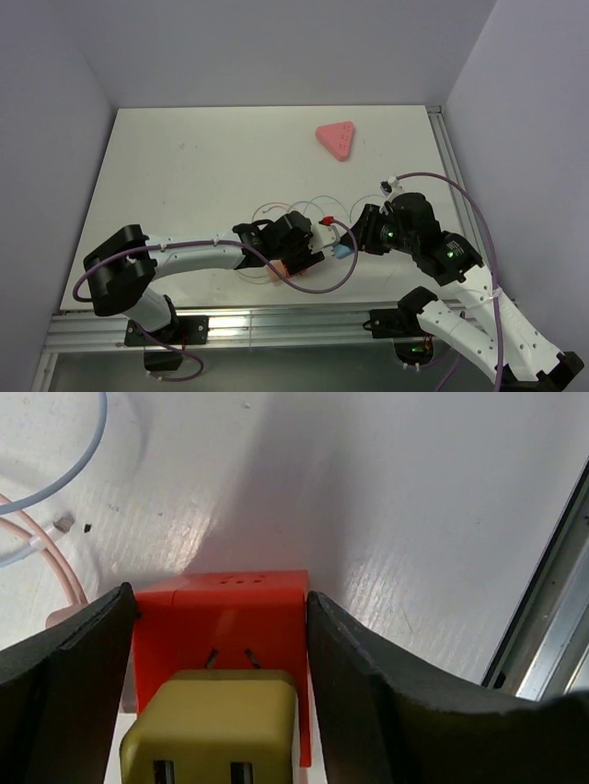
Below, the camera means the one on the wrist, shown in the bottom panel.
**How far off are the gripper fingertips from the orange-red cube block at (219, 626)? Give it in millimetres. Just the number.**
14

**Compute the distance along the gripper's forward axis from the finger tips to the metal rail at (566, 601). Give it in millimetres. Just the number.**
22

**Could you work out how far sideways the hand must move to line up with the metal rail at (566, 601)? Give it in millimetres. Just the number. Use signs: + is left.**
-142

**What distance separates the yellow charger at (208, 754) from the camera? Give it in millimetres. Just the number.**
93

